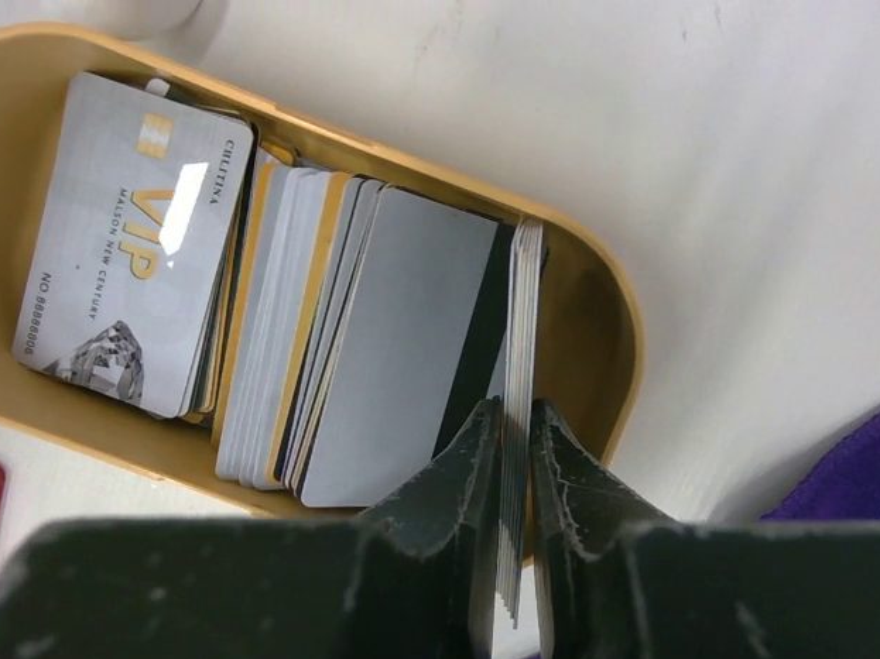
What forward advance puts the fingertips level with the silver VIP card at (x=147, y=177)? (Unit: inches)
2.4in
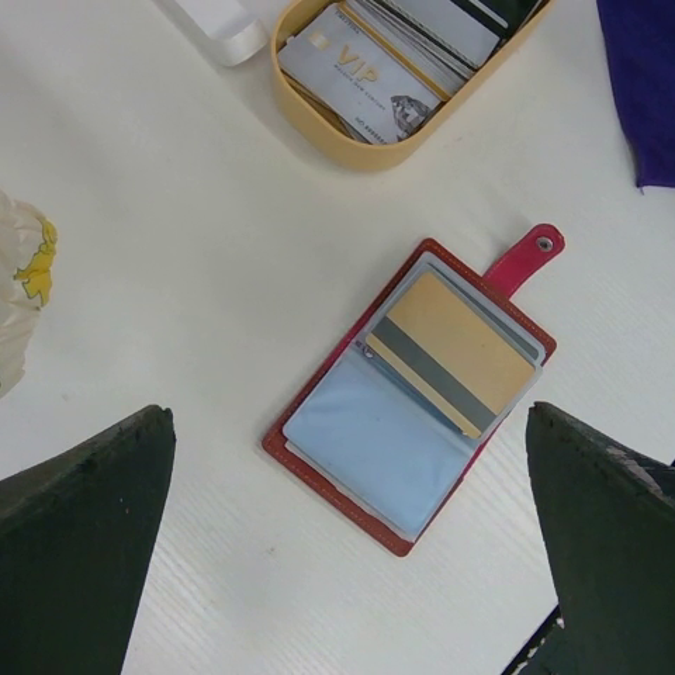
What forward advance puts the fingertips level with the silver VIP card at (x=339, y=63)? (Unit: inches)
10.3in
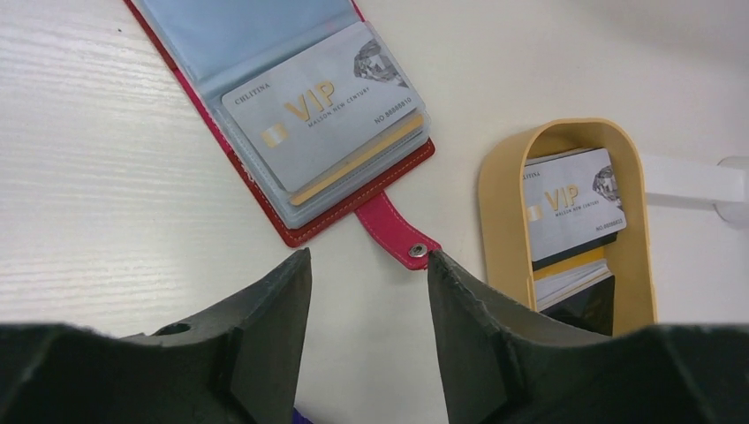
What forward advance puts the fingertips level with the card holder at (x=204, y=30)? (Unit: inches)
3.7in
